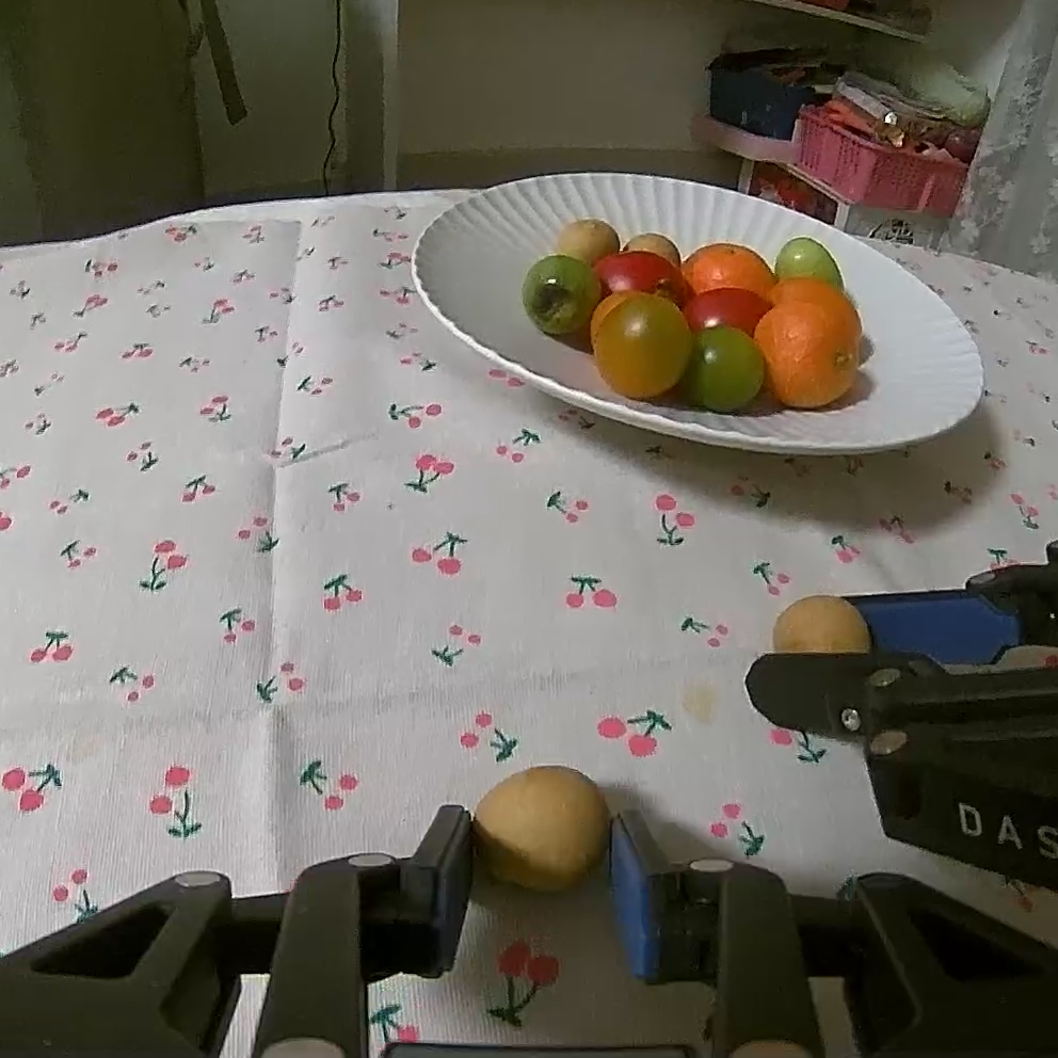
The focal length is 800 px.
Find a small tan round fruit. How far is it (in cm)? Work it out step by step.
Pixel: (542, 823)
Edges: (541, 766), (541, 890)
Span in the image = 890 − 766 = 124 px
Actual span ≈ 2.4 cm
Depth = focal length × actual span ÷ span in the image = 800 × 2.4 ÷ 124 = 15.5 cm
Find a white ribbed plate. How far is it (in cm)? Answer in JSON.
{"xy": [922, 381], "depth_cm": 24.7}
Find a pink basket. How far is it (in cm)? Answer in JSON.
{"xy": [868, 174], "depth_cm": 95.4}
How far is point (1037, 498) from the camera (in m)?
0.27
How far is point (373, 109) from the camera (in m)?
0.76
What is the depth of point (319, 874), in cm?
10.0
